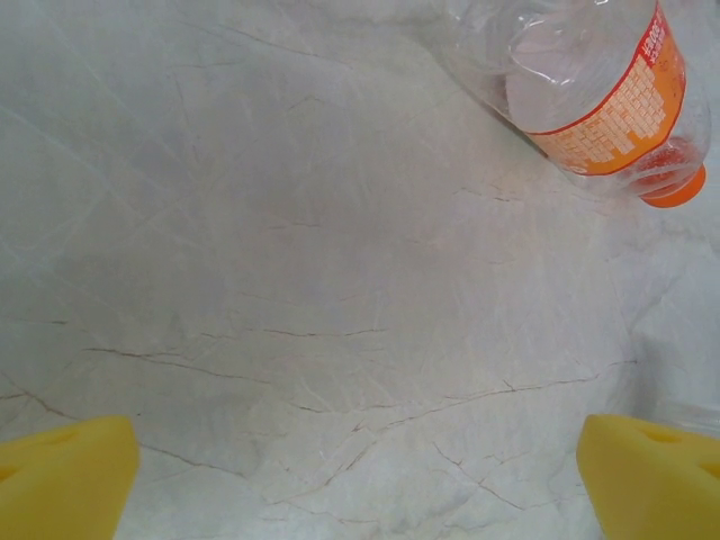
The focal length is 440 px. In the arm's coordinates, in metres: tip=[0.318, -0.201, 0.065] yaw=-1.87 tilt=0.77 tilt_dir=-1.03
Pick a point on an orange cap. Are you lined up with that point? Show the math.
Orange cap: at (678, 197)
Going straight down, the gripper lands at: (273, 402)
Offset right in the image ≈ 0.194 m
Offset up in the image ≈ 0.082 m
Image right, in the arm's axes = (cos(yaw), sin(yaw)) = (cos(-1.87), sin(-1.87)) = (-0.295, -0.956)
Image up, in the arm's axes = (-sin(yaw), cos(yaw)) = (0.956, -0.295)
Move = offset right × image right + offset up × image up = 0.194 × (-0.295, -0.956) + 0.082 × (0.956, -0.295) = (0.021, -0.210) m
Goal = tip + move = (0.318, -0.201) + (0.021, -0.210) = (0.339, -0.411) m
Distance to move = √(0.021² + (-0.210)²) = 0.211 m
Lined up (within 0.02 m)? 0.211 ≥ 0.02, so no
